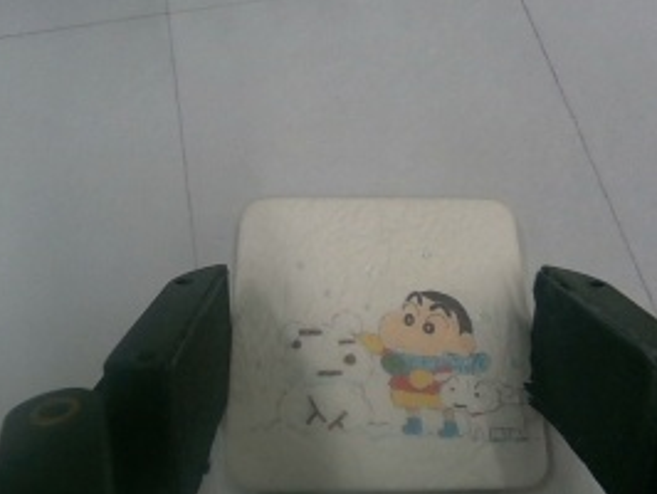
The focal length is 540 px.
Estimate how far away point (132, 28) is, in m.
0.14
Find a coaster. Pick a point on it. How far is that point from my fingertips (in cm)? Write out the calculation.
Where the fingertips would meet: pixel (377, 307), depth ~ 11.2 cm
Coaster: pixel (376, 406), depth ~ 8.5 cm
Forward = object depth - fingertip depth = 8.5 - 11.2 = -2.7 cm
Right of the fingertips ~ -0.2 cm
Down from the fingertips ~ 1.4 cm
Straight-line distance = sqrt(forward**2 + right**2 + down**2) = sqrt((-2.7)**2 + (-0.2)**2 + 1.4**2) = 3.0 cm
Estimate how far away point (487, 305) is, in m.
0.09
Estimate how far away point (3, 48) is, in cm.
13.4
